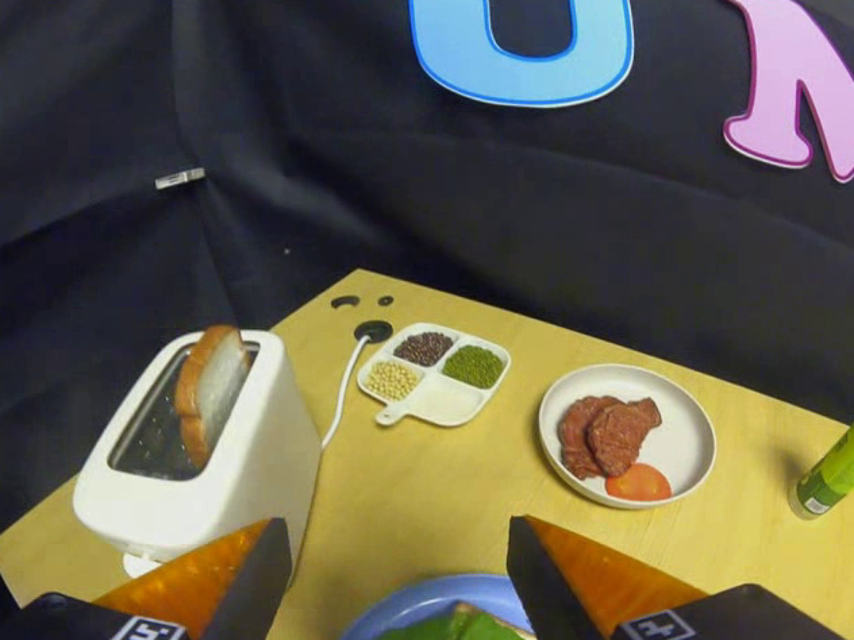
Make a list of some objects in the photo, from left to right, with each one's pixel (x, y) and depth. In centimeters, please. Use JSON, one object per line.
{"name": "white toaster", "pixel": [138, 489], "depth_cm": 23.0}
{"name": "bread slice", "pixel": [214, 373], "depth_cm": 27.4}
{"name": "white divided dish", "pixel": [437, 398], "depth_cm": 49.5}
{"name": "brown meat patty", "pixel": [577, 458], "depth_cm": 40.7}
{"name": "brown meat patty", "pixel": [615, 436], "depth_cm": 40.8}
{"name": "orange tomato slice", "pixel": [643, 482], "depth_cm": 38.1}
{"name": "white divided dish", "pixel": [684, 447], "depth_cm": 41.5}

